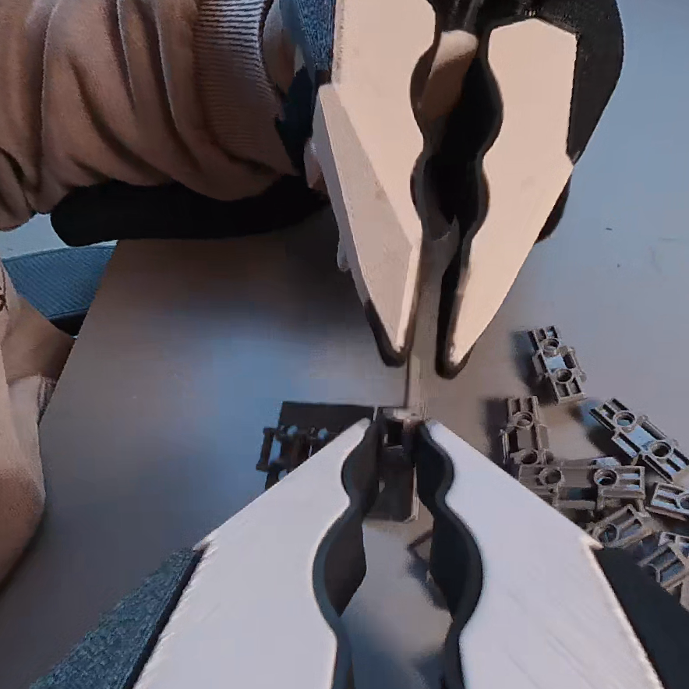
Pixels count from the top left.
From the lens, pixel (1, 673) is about 0.19 metres away.
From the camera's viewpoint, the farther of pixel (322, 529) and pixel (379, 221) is pixel (379, 221).
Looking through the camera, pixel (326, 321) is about 0.28 metres away.
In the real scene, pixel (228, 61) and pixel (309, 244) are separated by 0.08 metres, point to point.
